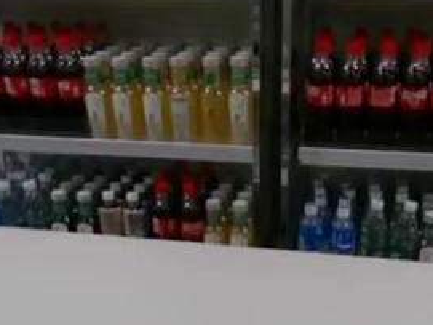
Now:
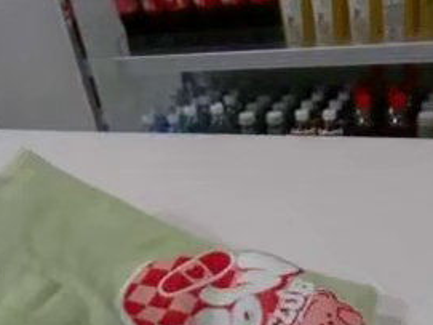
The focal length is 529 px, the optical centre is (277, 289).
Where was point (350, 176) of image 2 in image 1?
[66, 260]
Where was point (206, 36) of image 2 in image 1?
[19, 121]
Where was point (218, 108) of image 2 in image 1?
[31, 184]
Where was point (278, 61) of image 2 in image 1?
[86, 148]
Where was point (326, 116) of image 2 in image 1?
[130, 197]
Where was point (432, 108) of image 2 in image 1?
[218, 196]
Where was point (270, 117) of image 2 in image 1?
[80, 196]
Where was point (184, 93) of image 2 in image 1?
[0, 167]
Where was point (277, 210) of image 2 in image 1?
[3, 283]
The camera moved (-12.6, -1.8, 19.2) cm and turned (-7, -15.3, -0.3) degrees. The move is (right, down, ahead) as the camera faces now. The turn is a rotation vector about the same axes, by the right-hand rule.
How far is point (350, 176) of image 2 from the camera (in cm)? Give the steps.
Match in image 1: (66, 260)
Lens distortion: small
Corrected for the turn = (66, 260) rotated by (7, 15.3, 0.3) degrees = (216, 197)
Parallax in x = 216 - 350 = -134 px
Pixels from centre = 216 - 277 = -61 px
Depth = (focal length * move right - pixels from centre * move ahead) / parallax = (529 * (-12.6) - (-61) * 19.2) / (-134) = (-6665.4 - (-1171.2)) / (-134) = -5494.2 / (-134) = 41.0 cm
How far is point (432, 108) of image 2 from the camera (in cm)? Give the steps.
Match in image 1: (218, 196)
Lens distortion: small
Corrected for the turn = (218, 196) rotated by (7, 15.3, 0.3) degrees = (361, 126)
Parallax in x = 361 - 432 = -71 px
Pixels from centre = 361 - 277 = 84 px
Depth = (focal length * move right - pixels from centre * move ahead) / parallax = (529 * (-12.6) - 84 * 19.2) / (-71) = (-6665.4 - 1612.8) / (-71) = -8278.2 / (-71) = 116.6 cm
